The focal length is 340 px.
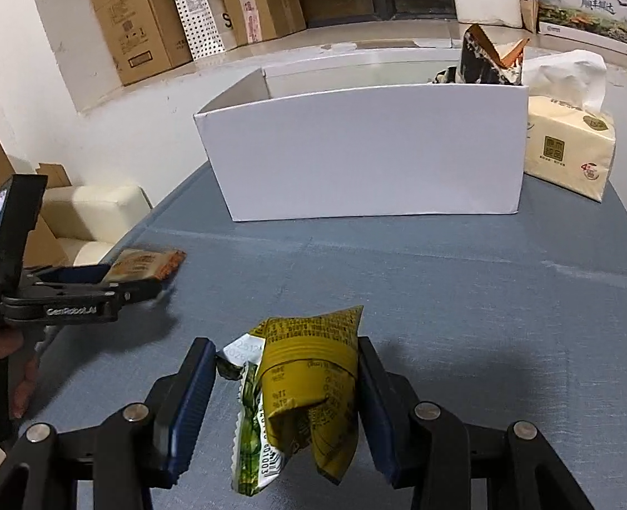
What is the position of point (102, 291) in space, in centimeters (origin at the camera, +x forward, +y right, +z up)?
(20.5, -14.6, -2.5)

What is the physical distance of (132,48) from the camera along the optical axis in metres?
0.72

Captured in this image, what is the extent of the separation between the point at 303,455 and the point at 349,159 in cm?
21.9

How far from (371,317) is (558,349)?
0.434 ft

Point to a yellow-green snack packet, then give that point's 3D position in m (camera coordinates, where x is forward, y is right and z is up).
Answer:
[313, 374], at (0.093, 0.000, -0.034)

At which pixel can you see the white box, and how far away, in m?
(368, 151), 0.265 m

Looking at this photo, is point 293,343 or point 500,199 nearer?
point 293,343

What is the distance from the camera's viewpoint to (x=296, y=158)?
28.1 cm

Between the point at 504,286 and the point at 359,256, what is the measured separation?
4.60 inches

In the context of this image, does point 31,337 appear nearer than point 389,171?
Yes

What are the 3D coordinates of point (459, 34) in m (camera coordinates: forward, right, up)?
(0.426, 0.243, 0.347)

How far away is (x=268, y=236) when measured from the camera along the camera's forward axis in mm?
314

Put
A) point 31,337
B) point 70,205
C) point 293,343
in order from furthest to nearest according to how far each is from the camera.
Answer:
1. point 70,205
2. point 31,337
3. point 293,343

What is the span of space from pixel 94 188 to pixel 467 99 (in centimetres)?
99.7

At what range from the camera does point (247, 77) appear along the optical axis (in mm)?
380

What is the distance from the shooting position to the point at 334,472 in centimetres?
8.3

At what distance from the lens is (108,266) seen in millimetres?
302

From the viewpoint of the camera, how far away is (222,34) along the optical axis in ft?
2.39

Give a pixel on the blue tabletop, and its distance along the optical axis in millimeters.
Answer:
(478, 296), 219 millimeters

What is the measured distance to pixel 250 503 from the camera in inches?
5.55
